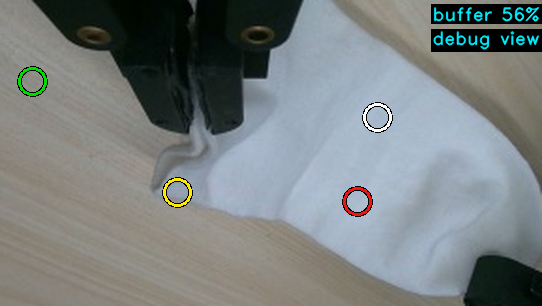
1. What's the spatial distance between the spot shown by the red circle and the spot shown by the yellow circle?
approx. 7.5 centimetres
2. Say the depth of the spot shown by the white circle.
approx. 14.9 centimetres
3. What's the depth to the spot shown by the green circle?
approx. 13.7 centimetres
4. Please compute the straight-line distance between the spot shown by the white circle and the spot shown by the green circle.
approx. 12.4 centimetres
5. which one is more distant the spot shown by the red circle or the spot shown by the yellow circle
the spot shown by the red circle
